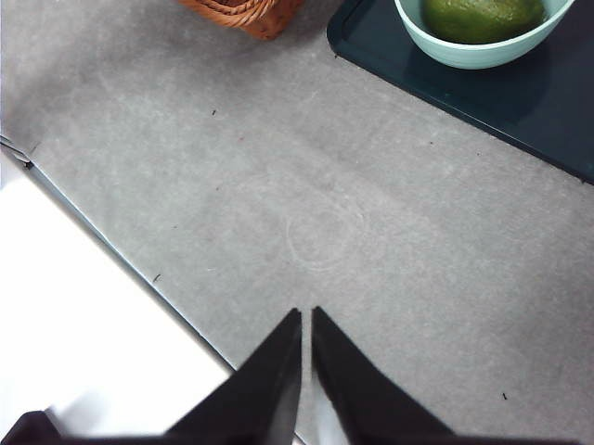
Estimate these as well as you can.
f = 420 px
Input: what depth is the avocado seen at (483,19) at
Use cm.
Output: The avocado seen at (483,19) sits about 28.8 centimeters away.
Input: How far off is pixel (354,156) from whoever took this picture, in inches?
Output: About 13.2 inches from the camera.
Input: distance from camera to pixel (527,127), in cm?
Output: About 29.9 centimeters from the camera.
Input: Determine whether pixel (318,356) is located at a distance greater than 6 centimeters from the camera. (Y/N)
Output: Y
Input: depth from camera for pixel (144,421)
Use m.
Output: It's 0.320 meters away.
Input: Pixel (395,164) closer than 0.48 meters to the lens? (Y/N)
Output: Y
